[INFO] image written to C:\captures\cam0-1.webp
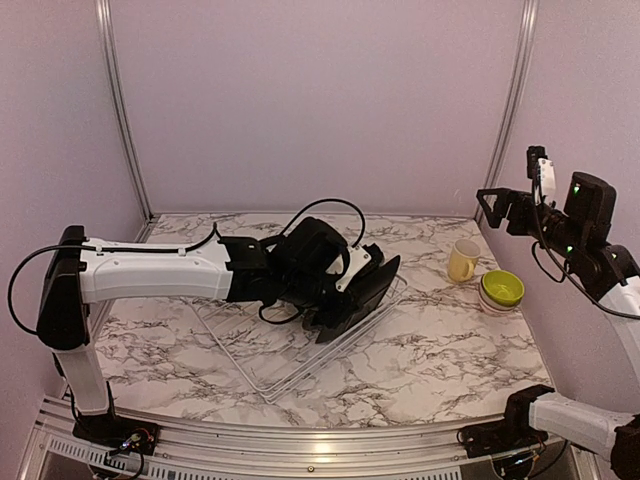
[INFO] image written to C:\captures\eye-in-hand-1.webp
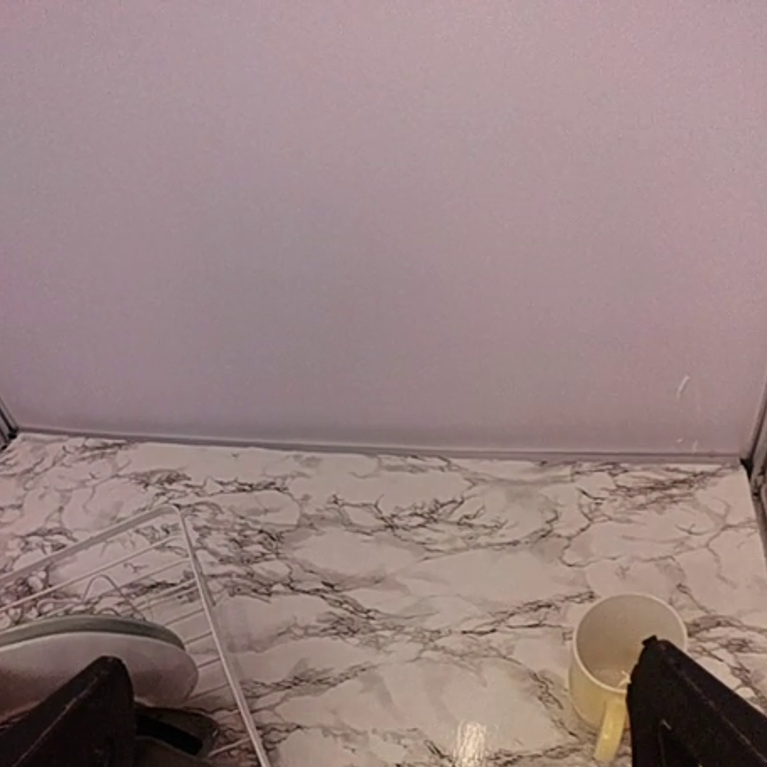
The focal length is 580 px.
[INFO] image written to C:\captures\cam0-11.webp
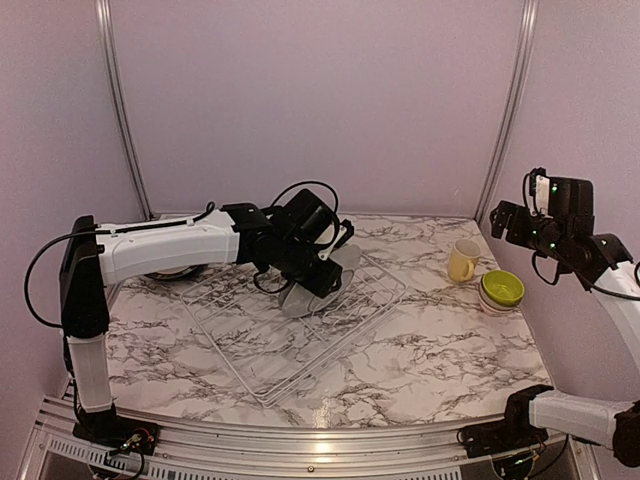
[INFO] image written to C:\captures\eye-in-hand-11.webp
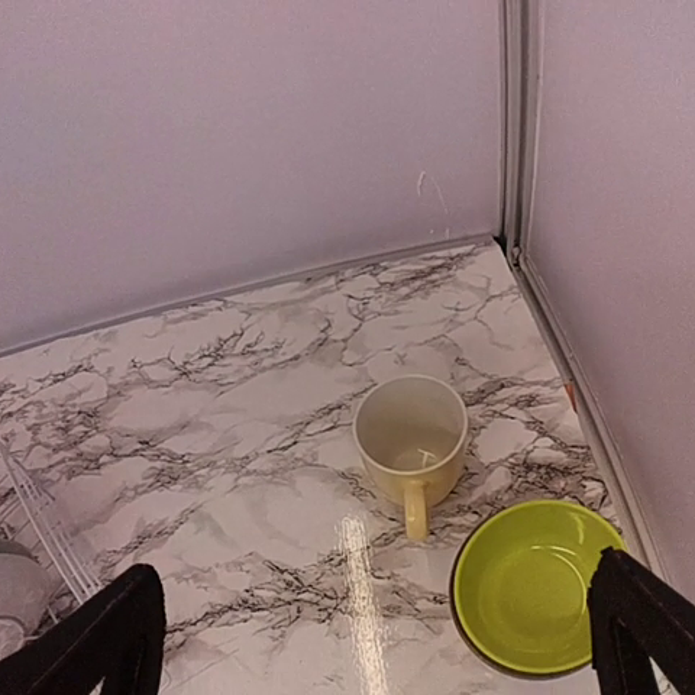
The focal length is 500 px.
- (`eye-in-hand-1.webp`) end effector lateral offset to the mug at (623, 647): right 0.192 meters
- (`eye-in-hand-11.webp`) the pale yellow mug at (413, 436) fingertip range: 0.311 meters
